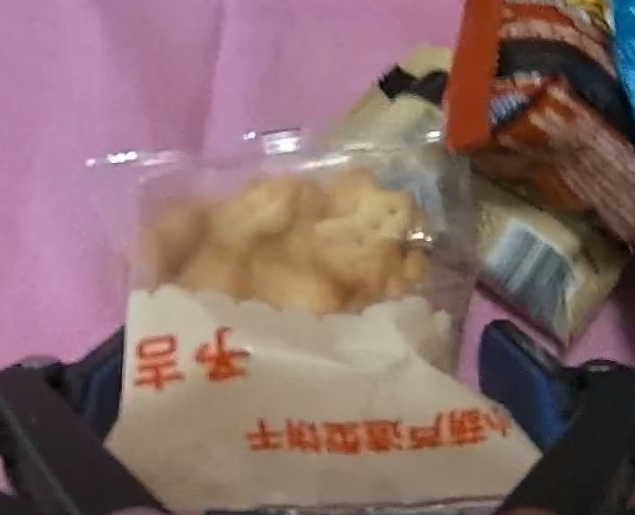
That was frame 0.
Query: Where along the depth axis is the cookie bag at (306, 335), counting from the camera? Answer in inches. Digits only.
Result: 4.9
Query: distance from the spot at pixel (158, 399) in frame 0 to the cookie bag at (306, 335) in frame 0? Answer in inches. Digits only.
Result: 1.2
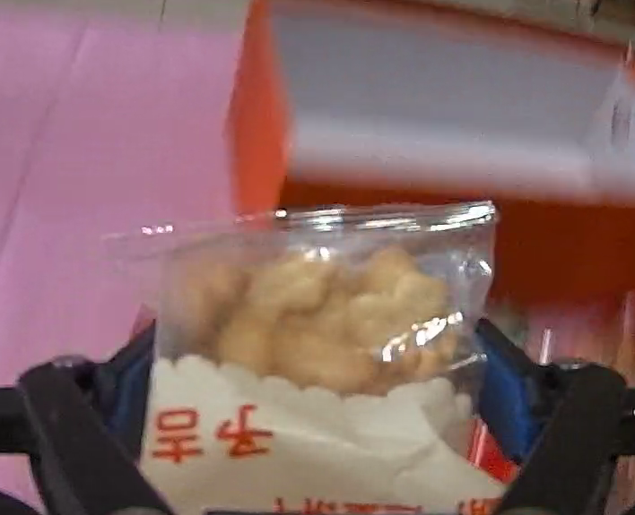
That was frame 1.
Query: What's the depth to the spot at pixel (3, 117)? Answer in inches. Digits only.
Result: 15.4
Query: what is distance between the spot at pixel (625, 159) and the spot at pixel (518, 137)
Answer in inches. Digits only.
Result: 3.4
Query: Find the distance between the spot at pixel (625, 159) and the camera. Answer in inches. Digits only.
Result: 17.9
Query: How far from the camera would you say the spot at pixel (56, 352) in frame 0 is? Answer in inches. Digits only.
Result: 6.5
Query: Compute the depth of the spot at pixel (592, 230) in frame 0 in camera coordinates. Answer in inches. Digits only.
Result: 6.6
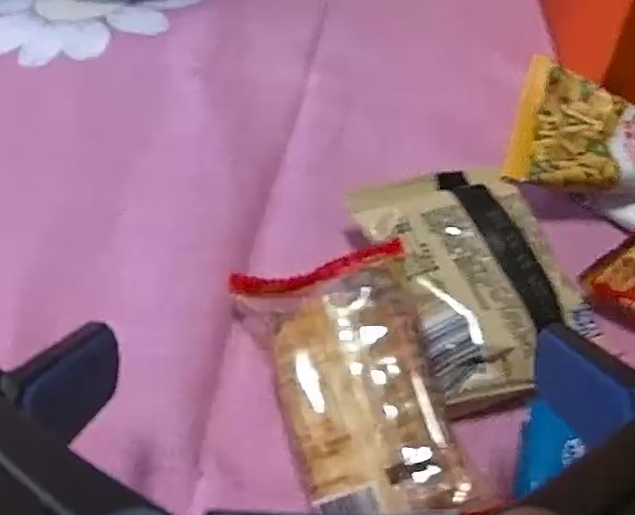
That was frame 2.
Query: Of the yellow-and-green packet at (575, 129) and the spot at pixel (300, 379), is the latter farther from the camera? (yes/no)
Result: no
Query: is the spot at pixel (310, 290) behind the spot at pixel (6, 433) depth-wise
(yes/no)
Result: yes
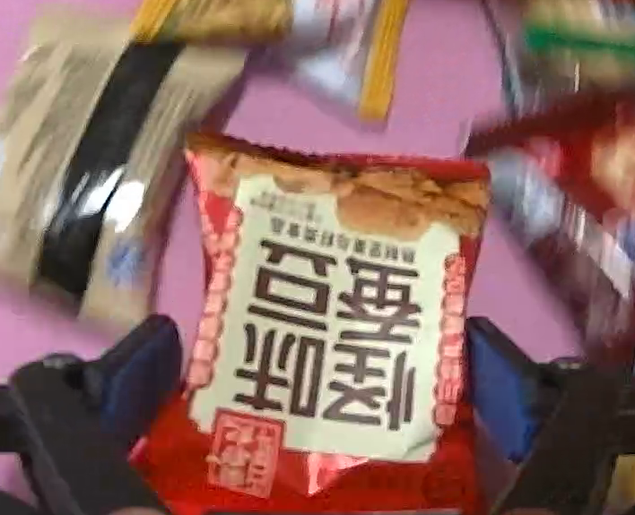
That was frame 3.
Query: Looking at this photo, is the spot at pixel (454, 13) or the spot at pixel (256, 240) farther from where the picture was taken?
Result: spot at pixel (454, 13)
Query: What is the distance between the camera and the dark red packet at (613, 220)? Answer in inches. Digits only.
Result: 7.0
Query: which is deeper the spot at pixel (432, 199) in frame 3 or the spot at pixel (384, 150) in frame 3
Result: spot at pixel (384, 150) in frame 3
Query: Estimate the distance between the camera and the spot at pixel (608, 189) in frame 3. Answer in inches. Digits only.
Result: 7.2
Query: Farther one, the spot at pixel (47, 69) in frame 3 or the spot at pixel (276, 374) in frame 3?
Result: spot at pixel (47, 69) in frame 3
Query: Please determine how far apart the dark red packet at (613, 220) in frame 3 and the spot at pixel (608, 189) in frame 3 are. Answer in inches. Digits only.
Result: 0.4
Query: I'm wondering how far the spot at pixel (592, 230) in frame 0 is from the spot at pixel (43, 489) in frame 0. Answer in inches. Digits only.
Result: 5.7
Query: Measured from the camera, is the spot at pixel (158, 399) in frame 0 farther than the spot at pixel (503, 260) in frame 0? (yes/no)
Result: no
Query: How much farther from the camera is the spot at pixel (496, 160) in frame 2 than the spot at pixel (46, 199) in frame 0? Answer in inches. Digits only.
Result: 3.8
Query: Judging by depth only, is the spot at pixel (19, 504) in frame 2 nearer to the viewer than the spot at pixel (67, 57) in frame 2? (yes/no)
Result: yes
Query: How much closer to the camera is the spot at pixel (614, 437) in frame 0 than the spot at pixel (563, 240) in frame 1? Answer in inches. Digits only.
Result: 9.8
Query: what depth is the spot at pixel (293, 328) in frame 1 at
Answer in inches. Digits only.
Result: 5.3
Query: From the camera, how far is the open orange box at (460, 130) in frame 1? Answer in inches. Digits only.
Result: 18.9
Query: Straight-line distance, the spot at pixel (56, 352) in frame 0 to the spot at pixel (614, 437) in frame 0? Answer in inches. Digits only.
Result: 5.4
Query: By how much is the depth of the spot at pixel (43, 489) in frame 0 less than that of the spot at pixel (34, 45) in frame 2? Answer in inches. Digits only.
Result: 9.6
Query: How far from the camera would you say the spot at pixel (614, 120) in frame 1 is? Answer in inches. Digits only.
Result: 18.4
